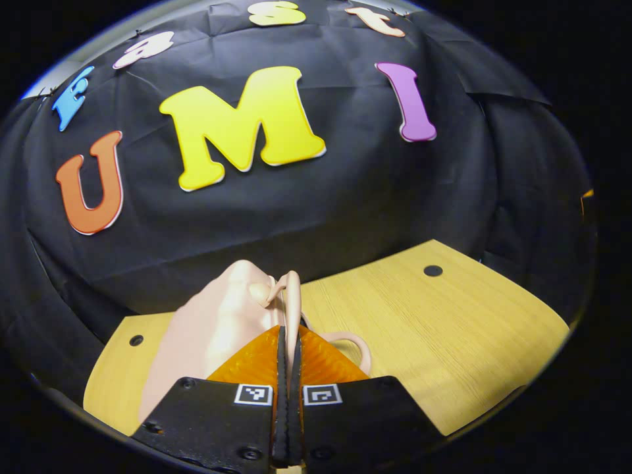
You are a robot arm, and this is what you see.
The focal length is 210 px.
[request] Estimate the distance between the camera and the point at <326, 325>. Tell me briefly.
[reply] Approximately 15.0 inches.
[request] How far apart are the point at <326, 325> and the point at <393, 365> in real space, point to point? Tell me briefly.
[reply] It's about 6.5 inches.
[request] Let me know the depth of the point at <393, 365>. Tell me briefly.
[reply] Roughly 10.3 inches from the viewpoint.
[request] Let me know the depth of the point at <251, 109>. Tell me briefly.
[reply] 14.2 inches from the camera.
